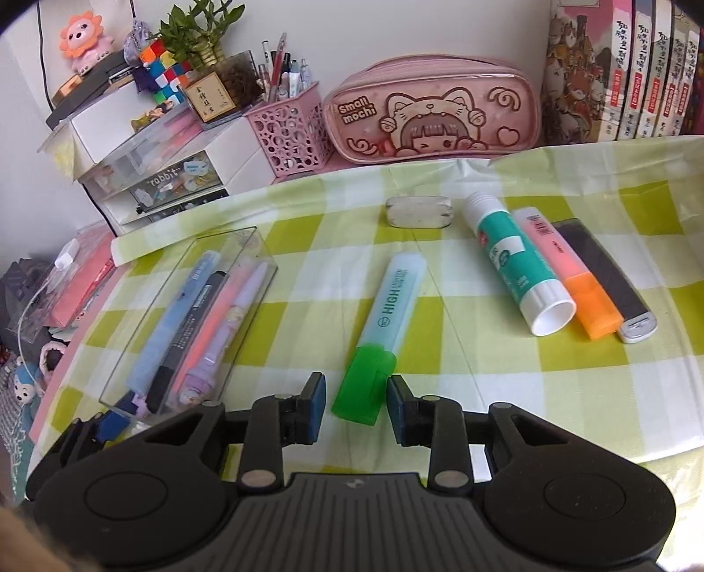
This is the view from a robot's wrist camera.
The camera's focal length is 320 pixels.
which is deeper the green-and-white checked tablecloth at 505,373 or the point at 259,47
The point at 259,47.
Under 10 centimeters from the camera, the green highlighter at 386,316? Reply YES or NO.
NO.
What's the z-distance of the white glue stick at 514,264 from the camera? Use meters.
About 0.169 meters.
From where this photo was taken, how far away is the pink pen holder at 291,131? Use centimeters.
About 34.0 centimeters.
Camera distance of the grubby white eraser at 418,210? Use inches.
About 9.3 inches.
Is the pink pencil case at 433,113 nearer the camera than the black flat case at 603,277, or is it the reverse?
The black flat case.
